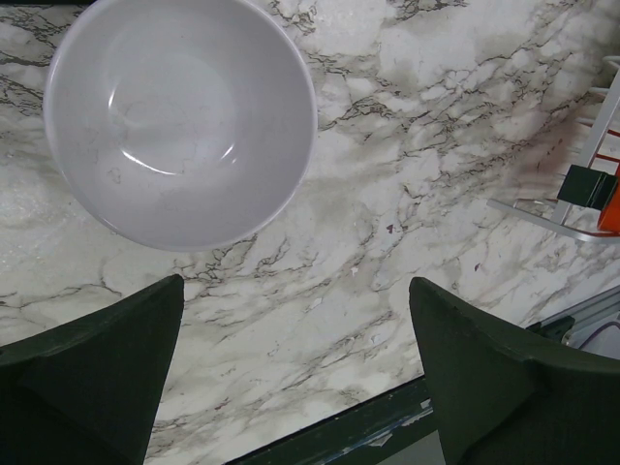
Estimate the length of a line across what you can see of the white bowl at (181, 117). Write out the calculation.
Physical span ~ 10.9 cm
Opposite edges: (45, 125), (316, 125)
Apparent span = 316 - 45 = 271 px
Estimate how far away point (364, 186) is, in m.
0.28
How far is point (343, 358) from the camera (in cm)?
36.2
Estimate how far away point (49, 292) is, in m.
0.20
